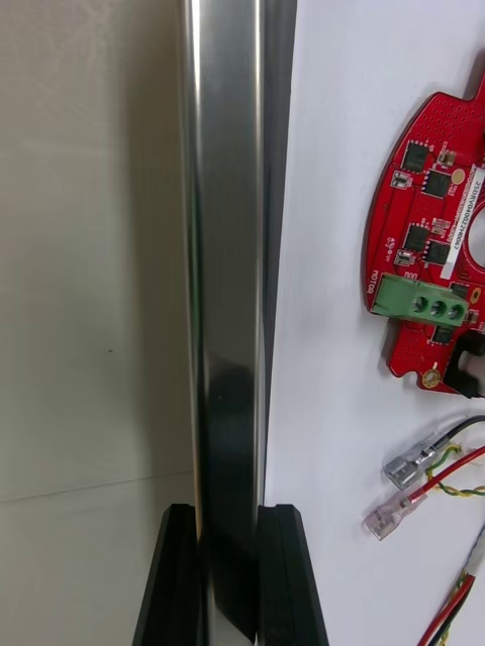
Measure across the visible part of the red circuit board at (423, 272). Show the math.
Actual size ≈ 9.5 cm
Edges: (423, 103), (423, 389)
Apparent size = 389 - 103 = 286 px
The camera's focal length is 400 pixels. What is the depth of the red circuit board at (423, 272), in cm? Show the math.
Distance from the camera = focal length · actual size / apparent size = 400 · 9.5 / 286 = 13.3 cm
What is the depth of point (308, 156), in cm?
12.0
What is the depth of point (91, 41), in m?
0.09
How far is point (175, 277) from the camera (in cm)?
11.0
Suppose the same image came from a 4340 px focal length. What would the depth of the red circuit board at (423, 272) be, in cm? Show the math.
Distance from the camera = focal length · actual size / apparent size = 4340 · 9.5 / 286 = 144.2 cm
